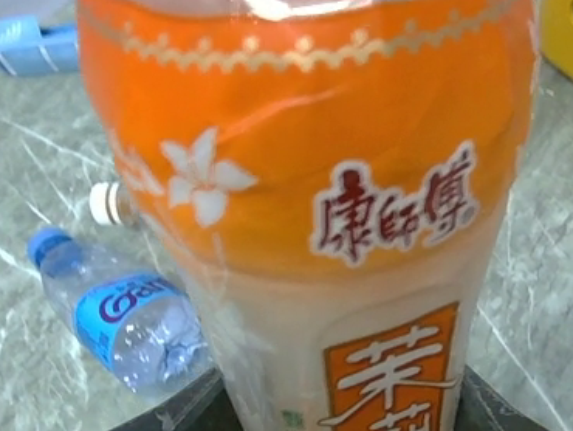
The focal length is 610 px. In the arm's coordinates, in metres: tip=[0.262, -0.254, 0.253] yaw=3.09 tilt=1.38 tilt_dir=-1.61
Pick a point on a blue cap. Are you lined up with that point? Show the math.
Blue cap: at (50, 237)
Where the gripper would land, going straight down: (348, 375)
Error right in the image ≈ -0.232 m
Error up in the image ≈ 0.181 m
Image right, in the arm's axes = (cos(yaw), sin(yaw)) = (cos(3.09), sin(3.09)) = (-0.999, 0.052)
Image up, in the arm's axes = (-sin(yaw), cos(yaw)) = (-0.052, -0.999)
Move = error right · image right + error up · image up = -0.232 · (-0.999, 0.052) + 0.181 · (-0.052, -0.999) = (0.222, -0.193) m
Target = tip + move = (0.262, -0.254) + (0.222, -0.193) = (0.484, -0.447) m
Distance to move = √(0.222² + (-0.193)²) = 0.294 m
Lined up (within 0.02 m)? 0.294 ≥ 0.02, so no
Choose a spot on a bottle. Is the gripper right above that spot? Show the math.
Bottle: at (124, 310)
Where the gripper would land, going straight down: (348, 375)
Error right in the image ≈ -0.148 m
Error up in the image ≈ 0.105 m
Image right, in the arm's axes = (cos(yaw), sin(yaw)) = (cos(3.09), sin(3.09)) = (-0.999, 0.052)
Image up, in the arm's axes = (-sin(yaw), cos(yaw)) = (-0.052, -0.999)
Move = error right · image right + error up · image up = -0.148 · (-0.999, 0.052) + 0.105 · (-0.052, -0.999) = (0.142, -0.113) m
Target = tip + move = (0.262, -0.254) + (0.142, -0.113) = (0.404, -0.367) m
Distance to move = √(0.142² + (-0.113)²) = 0.181 m
Lined up (within 0.02 m)? 0.181 ≥ 0.02, so no
